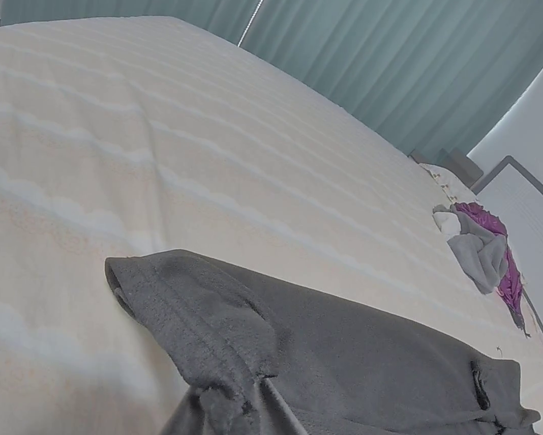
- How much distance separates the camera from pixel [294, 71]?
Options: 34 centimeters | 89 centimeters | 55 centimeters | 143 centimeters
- 143 centimeters
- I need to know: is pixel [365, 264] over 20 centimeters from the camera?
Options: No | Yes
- Yes
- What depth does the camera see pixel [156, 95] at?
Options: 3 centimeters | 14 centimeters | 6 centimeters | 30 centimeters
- 30 centimeters
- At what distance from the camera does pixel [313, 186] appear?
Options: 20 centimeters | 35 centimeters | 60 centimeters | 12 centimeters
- 35 centimeters
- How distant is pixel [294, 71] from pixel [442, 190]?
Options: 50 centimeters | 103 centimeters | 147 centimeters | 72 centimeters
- 103 centimeters
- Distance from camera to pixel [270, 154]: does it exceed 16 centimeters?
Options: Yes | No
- Yes
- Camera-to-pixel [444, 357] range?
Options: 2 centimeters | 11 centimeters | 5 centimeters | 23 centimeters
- 23 centimeters
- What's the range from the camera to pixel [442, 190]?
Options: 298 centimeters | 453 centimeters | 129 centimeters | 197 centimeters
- 129 centimeters
